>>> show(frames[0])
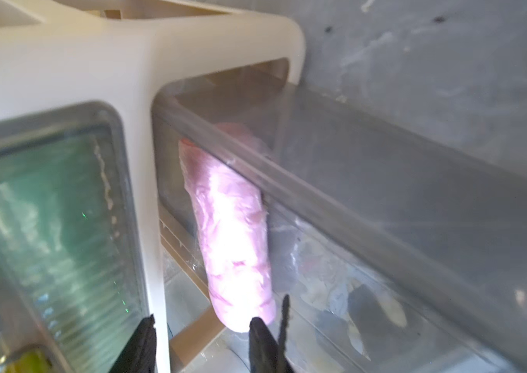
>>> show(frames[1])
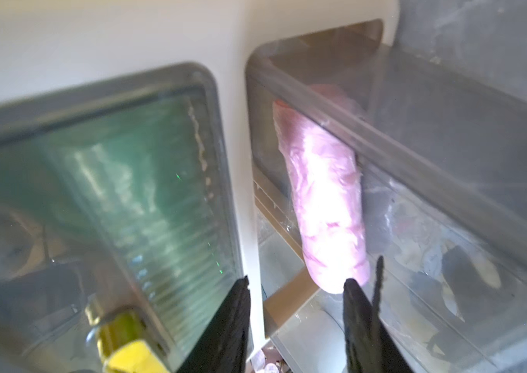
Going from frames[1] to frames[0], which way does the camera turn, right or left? right
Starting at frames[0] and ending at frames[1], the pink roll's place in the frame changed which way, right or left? right
